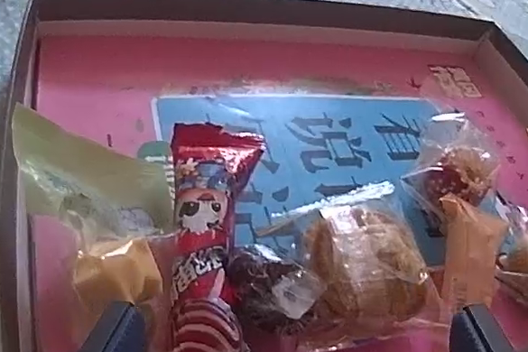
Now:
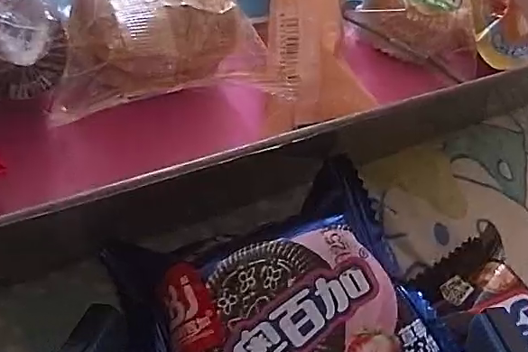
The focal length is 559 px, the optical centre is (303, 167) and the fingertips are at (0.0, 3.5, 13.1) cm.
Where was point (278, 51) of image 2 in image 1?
[450, 308]
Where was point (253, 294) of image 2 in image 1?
out of view
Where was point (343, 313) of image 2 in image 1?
out of view
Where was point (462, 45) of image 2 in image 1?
out of view
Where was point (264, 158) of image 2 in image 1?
out of view
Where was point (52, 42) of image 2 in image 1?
[313, 304]
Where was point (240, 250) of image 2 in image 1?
out of view
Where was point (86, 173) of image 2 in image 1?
out of view
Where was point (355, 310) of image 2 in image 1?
out of view
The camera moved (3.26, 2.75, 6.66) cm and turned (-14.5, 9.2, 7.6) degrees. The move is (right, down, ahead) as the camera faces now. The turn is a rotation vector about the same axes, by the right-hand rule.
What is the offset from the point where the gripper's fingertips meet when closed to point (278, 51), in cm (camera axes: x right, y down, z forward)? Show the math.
Same point in image 1: (450, 308)
Lens distortion: too large to triangulate
Depth ≈ 15.6 cm
Right of the camera = (x − centre x) × depth ÷ focal length = (278 − 303) × 15.6 ÷ 559 = -0.7 cm
Down from the camera = (y − centre y) × depth ÷ focal length = (51 − 167) × 15.6 ÷ 559 = -3.2 cm
From the fingertips = (right, down, depth) − fingertips = (-0.7, -3.2, 15.6) − (0.0, 3.5, 13.1) = (-0.7, -6.7, 2.5) cm
Between the fingers? no
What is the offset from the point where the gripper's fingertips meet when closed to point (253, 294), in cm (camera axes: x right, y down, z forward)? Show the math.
Same point in image 1: out of view, so can't triangulate
Depth ≈ 11.3 cm
Right of the camera = (x − centre x) × depth ÷ focal length = (253 − 303) × 11.3 ÷ 559 = -1.0 cm
Down from the camera = (y − centre y) × depth ÷ focal length = (294 − 167) × 11.3 ÷ 559 = 2.6 cm
From the fingertips = (right, down, depth) − fingertips = (-1.0, 2.6, 11.3) − (0.0, 3.5, 13.1) = (-1.0, -0.9, -1.8) cm
Between the fingers? maybe
